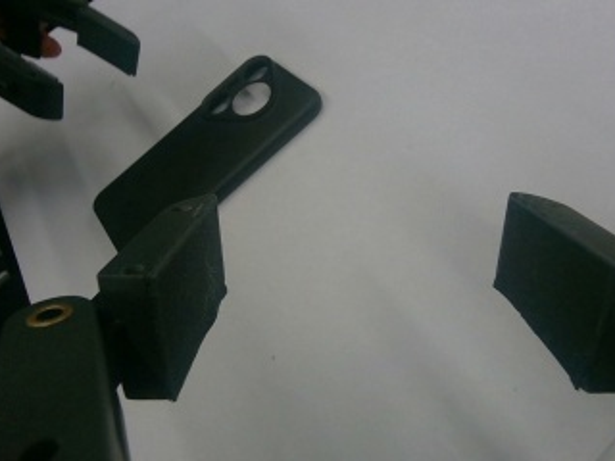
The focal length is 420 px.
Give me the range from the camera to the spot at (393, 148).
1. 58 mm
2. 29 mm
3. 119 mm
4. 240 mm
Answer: 4.
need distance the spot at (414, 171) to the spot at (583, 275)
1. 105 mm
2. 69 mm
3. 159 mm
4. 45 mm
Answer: 3.
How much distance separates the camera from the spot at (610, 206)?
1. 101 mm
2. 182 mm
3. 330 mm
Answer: 2.
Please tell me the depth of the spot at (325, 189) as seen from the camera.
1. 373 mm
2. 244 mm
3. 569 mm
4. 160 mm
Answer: 2.
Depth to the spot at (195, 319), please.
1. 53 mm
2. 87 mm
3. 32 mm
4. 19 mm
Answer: 2.
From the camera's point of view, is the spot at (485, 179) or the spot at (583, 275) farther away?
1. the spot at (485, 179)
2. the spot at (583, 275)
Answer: 1.
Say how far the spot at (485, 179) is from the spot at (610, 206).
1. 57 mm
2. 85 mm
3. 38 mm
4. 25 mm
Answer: 1.
